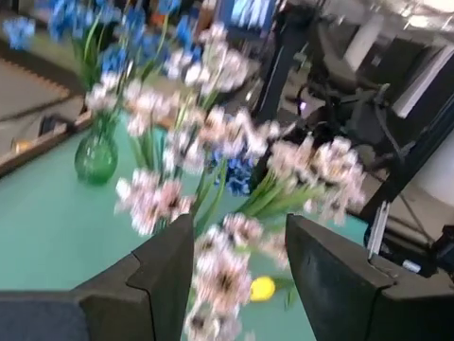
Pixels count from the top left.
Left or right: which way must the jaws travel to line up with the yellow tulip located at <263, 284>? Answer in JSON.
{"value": "right"}
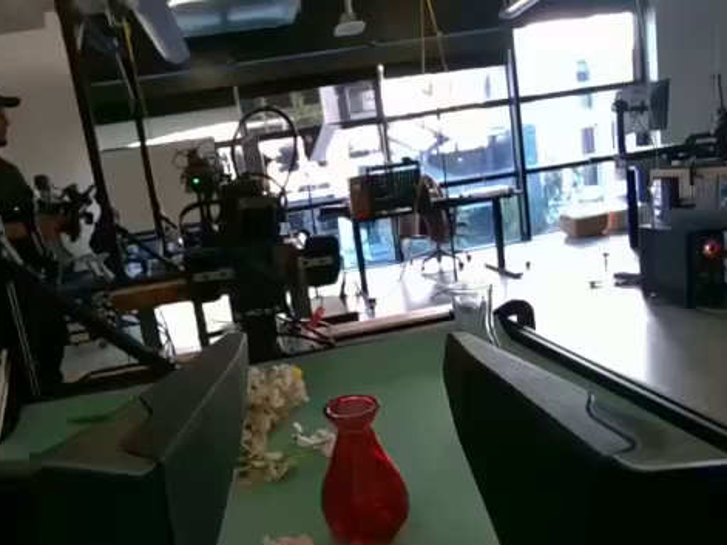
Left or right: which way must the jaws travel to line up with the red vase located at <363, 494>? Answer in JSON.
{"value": "right"}
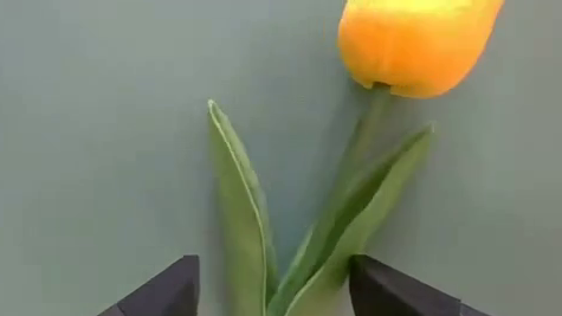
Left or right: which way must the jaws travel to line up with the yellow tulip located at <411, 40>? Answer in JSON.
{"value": "right"}
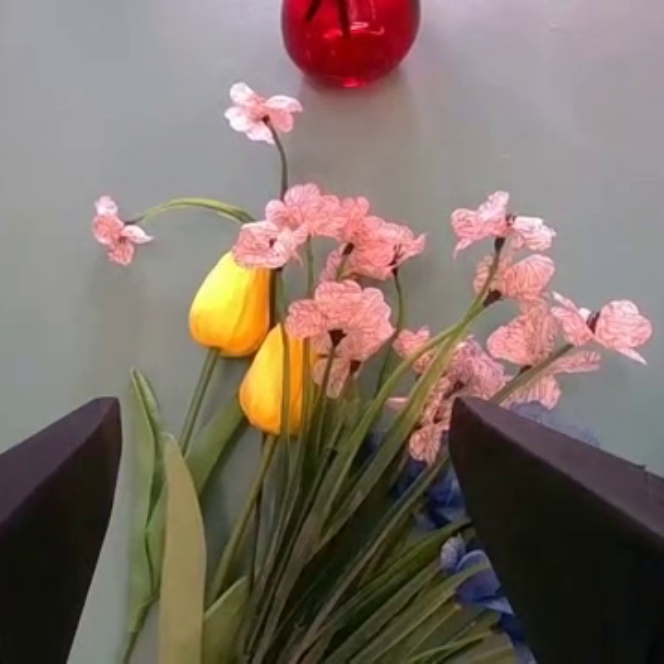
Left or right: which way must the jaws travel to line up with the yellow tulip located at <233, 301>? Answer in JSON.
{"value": "left"}
